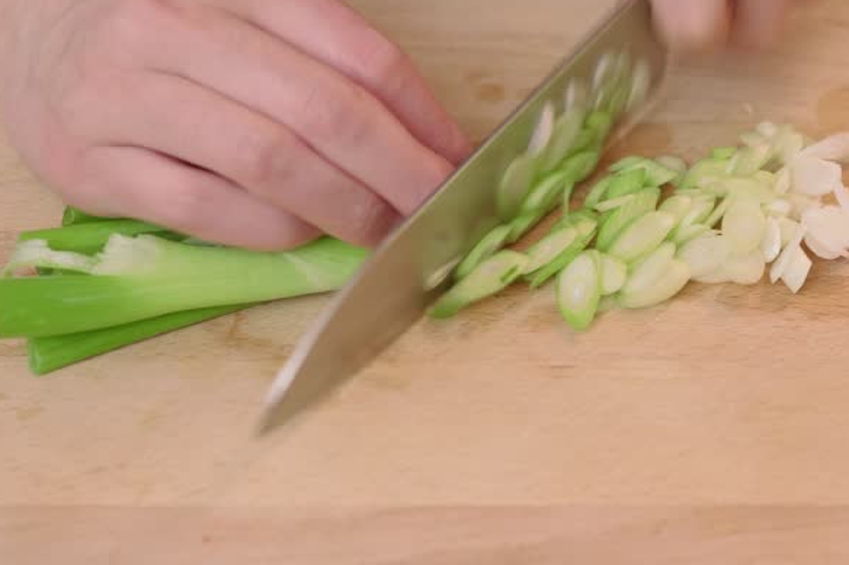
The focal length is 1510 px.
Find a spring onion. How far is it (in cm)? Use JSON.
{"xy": [163, 282], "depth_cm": 45.1}
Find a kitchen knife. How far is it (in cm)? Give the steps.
Pixel: (454, 220)
Edges: (262, 433), (650, 10)
Size in pixels = √((650 − 262)² + (433 − 10)²) = 574 px
Actual size ≈ 16.9 cm
Depth = focal length × actual size / size in pixels = 1510 × 16.9 / 574 = 44.5 cm
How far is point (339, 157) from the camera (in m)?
0.44
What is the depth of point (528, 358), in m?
0.45
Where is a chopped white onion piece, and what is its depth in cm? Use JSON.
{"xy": [839, 148], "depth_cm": 50.0}
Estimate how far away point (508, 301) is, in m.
0.47
